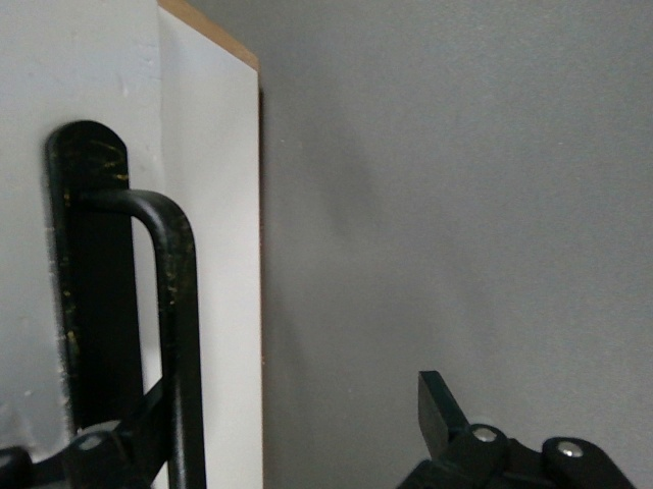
1. Operator check: the black handle at (176, 307) left or right of TCP?
left
